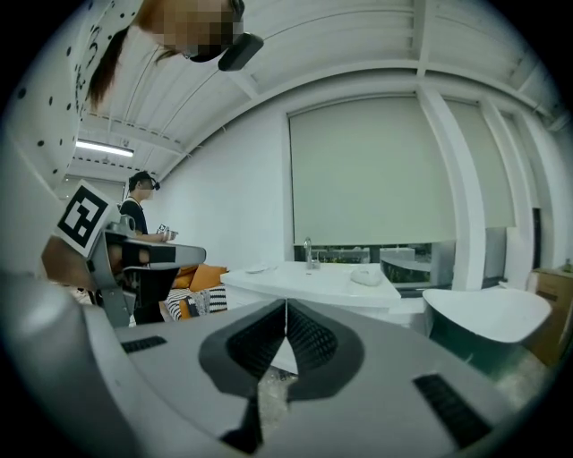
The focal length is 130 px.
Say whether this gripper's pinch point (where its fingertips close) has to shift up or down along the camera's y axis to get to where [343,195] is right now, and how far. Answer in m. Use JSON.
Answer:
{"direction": "up", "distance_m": 0.369}

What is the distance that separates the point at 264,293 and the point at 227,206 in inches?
45.50

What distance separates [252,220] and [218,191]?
70.3 cm

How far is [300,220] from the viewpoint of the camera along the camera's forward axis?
1293 millimetres

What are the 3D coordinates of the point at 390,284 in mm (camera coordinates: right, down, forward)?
(497, 268, 558)

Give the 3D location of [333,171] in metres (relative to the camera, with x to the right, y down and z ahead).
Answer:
(0.396, -0.555, 1.165)

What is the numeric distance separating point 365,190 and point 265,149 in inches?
41.57

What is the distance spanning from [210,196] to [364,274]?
6.129 feet

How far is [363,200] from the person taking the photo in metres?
1.07

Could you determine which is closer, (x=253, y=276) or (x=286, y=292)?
(x=286, y=292)

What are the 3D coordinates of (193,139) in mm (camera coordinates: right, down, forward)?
(-1581, -1490, 1683)

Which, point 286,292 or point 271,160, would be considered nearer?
point 286,292

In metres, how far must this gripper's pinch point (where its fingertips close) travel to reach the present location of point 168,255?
0.14

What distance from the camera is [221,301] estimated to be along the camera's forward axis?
39.49 inches

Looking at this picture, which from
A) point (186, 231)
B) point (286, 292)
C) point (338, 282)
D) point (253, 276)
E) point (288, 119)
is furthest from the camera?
point (186, 231)

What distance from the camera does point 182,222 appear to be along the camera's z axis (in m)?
1.94

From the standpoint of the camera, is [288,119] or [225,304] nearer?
[225,304]

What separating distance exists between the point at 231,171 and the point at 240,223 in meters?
0.66

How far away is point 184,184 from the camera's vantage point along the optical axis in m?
1.95

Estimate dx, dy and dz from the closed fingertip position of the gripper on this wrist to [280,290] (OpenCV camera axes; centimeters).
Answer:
(-4.1, 23.0, 50.9)

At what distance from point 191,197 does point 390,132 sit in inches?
106.31

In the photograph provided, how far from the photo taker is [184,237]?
1884 millimetres

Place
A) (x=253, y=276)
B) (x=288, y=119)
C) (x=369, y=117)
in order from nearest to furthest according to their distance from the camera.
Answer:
1. (x=253, y=276)
2. (x=369, y=117)
3. (x=288, y=119)

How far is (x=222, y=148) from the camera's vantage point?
5.111 feet

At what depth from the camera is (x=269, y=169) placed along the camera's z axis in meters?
1.25

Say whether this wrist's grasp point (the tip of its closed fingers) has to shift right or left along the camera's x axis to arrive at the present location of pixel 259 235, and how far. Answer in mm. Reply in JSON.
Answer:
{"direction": "left", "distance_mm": 295}

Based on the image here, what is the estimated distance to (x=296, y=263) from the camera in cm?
110.0
